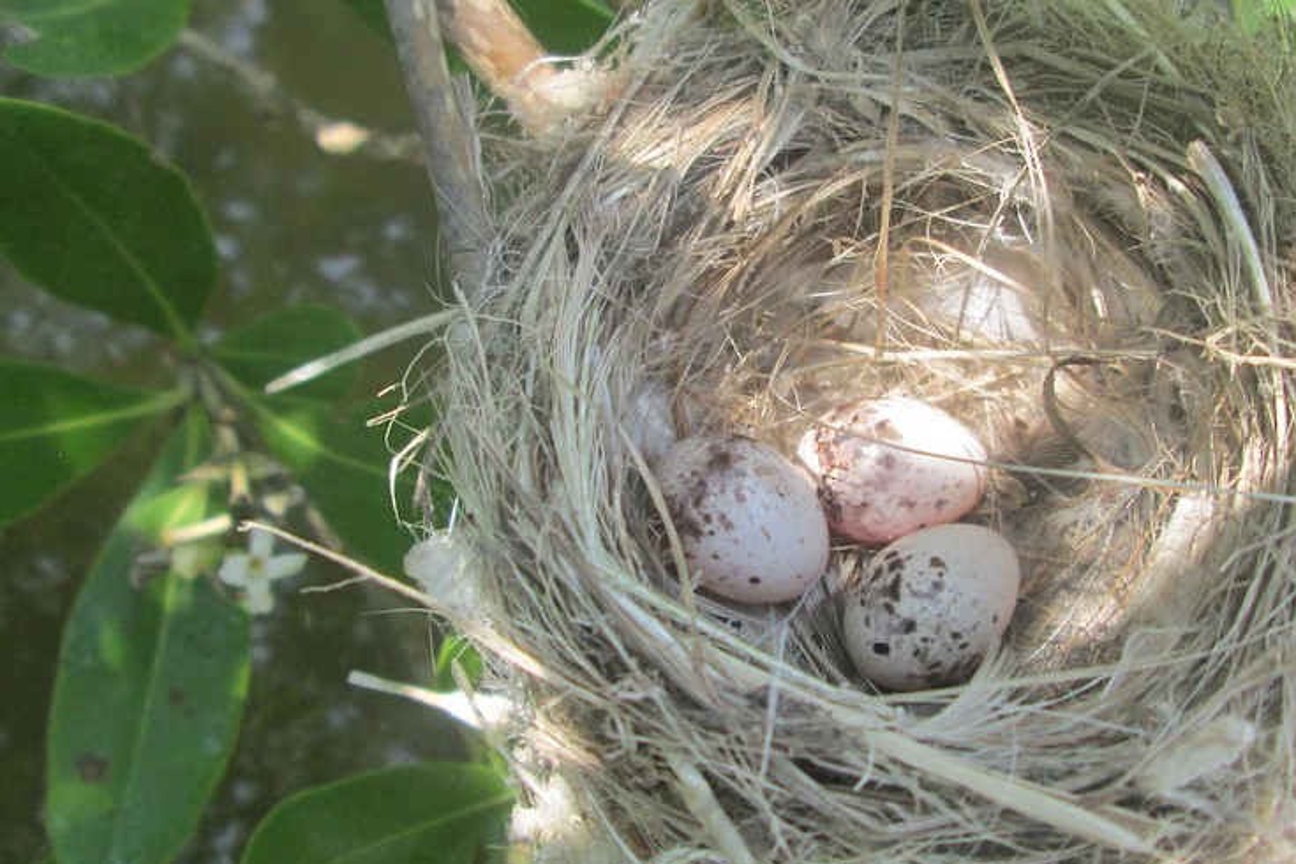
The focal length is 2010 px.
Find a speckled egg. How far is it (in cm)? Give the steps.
Pixel: (744, 519)
Edges: (674, 445), (804, 588)
Apparent size = √((804 - 674)² + (588 - 445)²) = 193 px
Physical size ≈ 1.7 cm
Depth = focal length × physical size / apparent size = 2010 × 1.7 / 193 = 17.7 cm
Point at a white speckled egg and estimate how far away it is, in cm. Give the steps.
Pixel: (893, 468)
Edges: (799, 457), (990, 471)
Apparent size = √((990 - 799)² + (471 - 457)²) = 192 px
Physical size ≈ 1.8 cm
Depth = focal length × physical size / apparent size = 2010 × 1.8 / 192 = 18.8 cm
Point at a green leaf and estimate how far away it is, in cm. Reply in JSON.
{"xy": [145, 693], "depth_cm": 18.4}
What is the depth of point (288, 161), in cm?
23.0
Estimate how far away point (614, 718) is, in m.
0.146
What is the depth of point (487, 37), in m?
0.157
